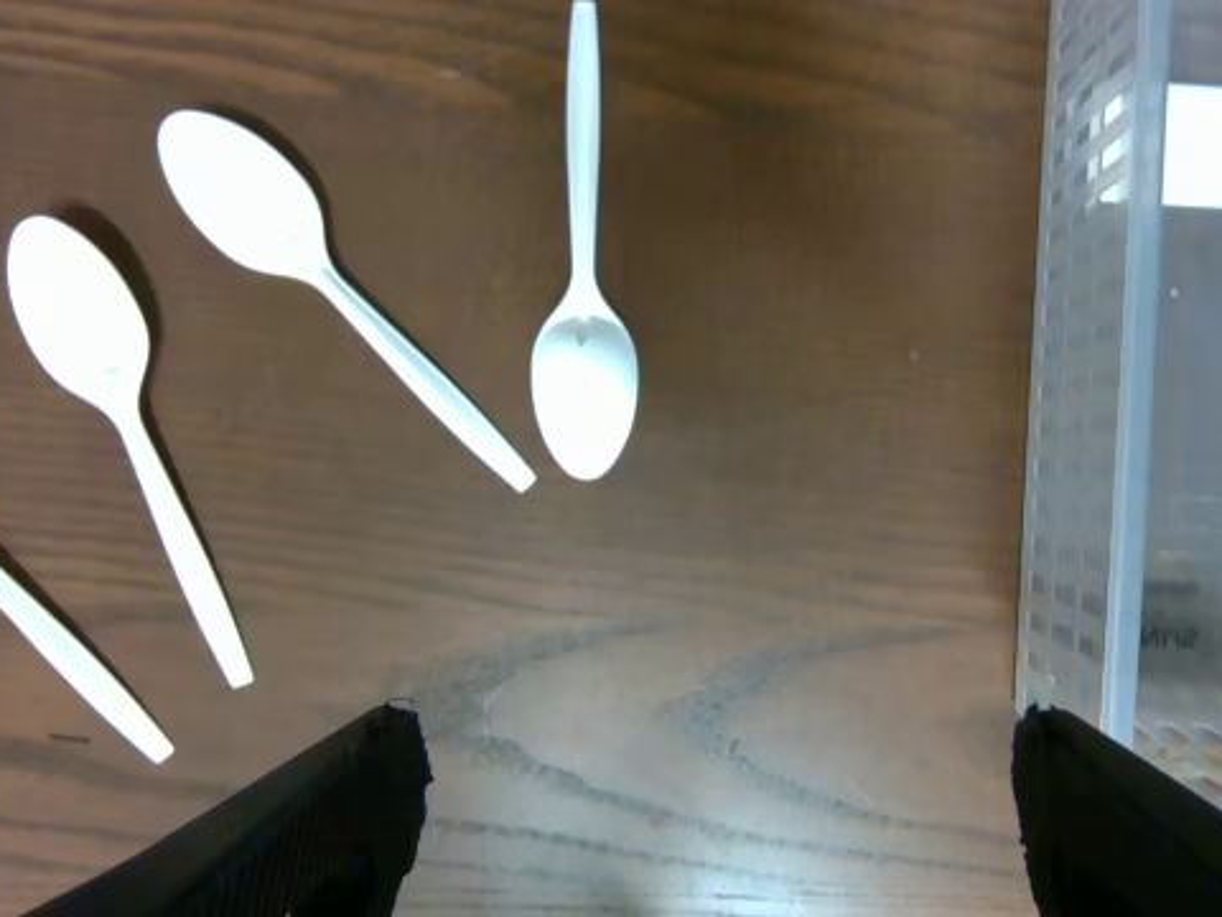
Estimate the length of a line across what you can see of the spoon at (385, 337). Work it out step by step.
True size ≈ 17.5 cm
Opposite edges: (166, 118), (530, 482)
Apparent size = sqrt((530 - 166)^2 + (482 - 118)^2) = 515 px
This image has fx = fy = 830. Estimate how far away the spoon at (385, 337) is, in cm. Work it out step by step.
Depth = focal length * true size / apparent size = 830 * 17.5 / 515 = 28.2 cm
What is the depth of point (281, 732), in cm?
29.0
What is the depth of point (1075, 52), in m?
0.283
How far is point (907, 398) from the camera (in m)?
0.301
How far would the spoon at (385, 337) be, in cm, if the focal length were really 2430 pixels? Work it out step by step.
Depth = focal length * true size / apparent size = 2430 * 17.5 / 515 = 82.6 cm
